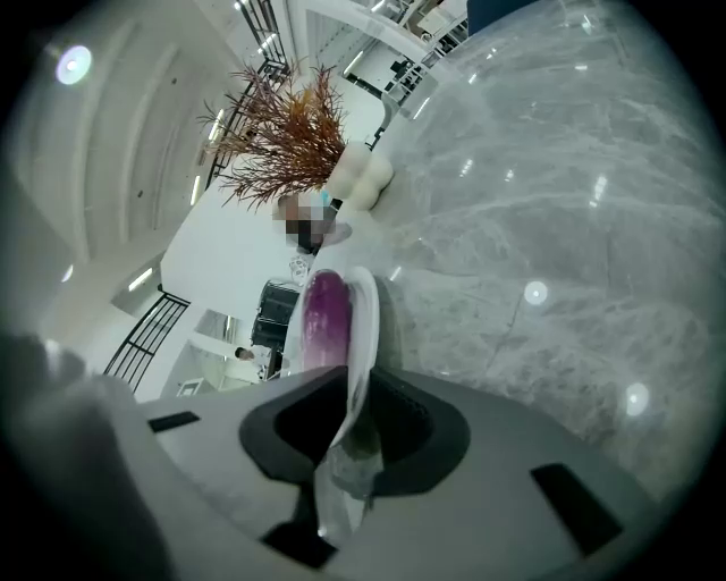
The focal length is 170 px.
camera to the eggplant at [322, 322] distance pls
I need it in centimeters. Around 16.4 cm
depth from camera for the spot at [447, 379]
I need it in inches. Around 3.1 in
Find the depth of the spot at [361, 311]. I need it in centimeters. Around 16.8 cm
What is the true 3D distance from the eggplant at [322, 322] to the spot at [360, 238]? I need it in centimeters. Around 15.9 cm
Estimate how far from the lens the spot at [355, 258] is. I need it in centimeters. Around 25.7 cm
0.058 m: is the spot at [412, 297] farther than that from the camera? Yes
